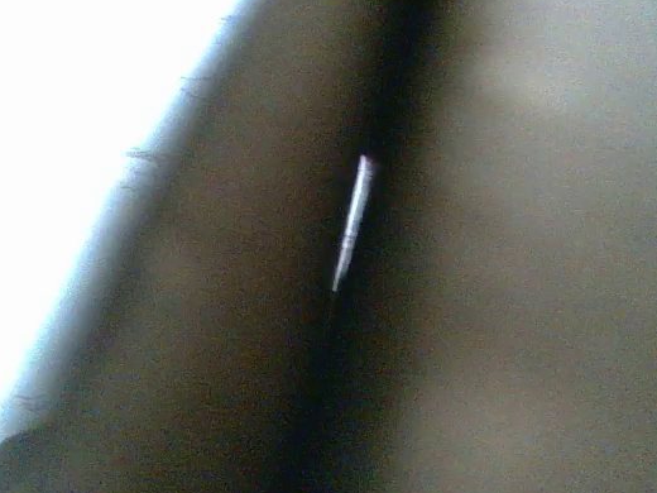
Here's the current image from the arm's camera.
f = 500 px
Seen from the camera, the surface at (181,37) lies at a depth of 23.4 centimeters.
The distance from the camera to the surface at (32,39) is 22.2 centimeters.
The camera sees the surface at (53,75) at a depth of 21.3 centimeters.
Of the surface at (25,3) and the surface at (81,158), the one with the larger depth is the surface at (25,3).
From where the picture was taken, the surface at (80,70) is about 21.6 centimeters away.
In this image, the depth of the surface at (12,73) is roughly 21.0 centimeters.
